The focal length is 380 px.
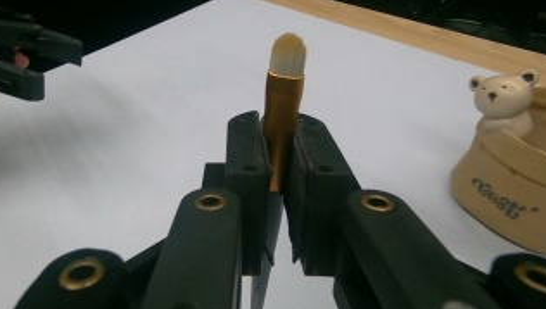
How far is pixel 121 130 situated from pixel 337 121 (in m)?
0.223

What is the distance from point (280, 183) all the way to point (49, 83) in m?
0.487

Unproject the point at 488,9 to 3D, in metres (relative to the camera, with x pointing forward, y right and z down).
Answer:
(1.726, 0.961, -0.653)

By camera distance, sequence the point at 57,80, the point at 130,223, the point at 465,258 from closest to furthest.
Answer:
the point at 465,258 < the point at 130,223 < the point at 57,80

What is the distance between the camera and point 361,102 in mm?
384

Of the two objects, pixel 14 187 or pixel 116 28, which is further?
pixel 116 28

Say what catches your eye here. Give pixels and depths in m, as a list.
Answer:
- brush (284, 99): 0.093 m

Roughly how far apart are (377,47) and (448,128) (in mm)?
162

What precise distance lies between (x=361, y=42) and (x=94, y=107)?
33.6 centimetres

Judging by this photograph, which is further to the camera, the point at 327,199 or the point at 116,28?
the point at 116,28

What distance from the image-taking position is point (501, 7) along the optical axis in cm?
162.8

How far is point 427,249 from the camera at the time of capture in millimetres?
60

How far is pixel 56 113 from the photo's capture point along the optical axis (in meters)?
0.419

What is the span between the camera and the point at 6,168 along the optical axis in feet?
1.165

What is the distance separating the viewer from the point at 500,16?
5.352 feet

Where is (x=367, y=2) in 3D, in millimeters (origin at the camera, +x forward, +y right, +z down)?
(1487, 369, -602)

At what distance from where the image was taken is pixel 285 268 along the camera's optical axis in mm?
258

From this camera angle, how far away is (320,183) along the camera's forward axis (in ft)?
0.259
